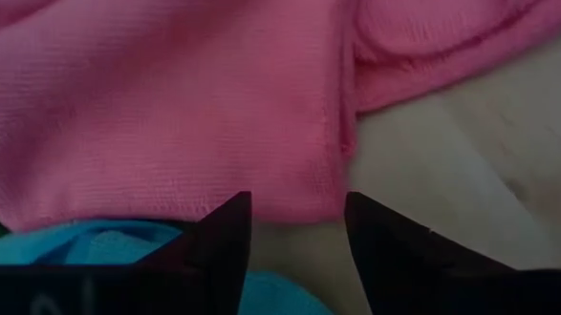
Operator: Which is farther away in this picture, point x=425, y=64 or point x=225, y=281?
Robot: point x=425, y=64
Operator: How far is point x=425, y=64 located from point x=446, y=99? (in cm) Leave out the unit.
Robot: 1.5
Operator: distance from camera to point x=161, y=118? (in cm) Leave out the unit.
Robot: 11.5
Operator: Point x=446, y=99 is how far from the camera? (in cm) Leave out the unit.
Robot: 11.1
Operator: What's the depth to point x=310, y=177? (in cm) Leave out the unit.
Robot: 11.1
